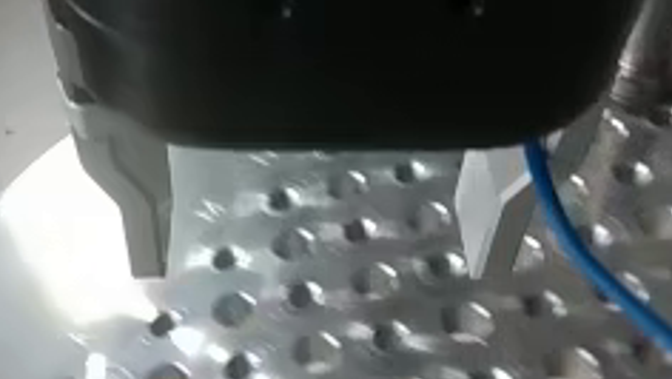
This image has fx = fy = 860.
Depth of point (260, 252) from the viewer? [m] Approx. 0.182 meters.
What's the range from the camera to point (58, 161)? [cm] Approx. 20.9 centimeters.
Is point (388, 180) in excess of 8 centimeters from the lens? Yep.
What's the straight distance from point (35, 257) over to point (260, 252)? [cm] Approx. 5.1 centimeters.
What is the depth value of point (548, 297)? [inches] Approx. 6.5 inches.
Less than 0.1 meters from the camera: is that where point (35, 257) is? Nope.
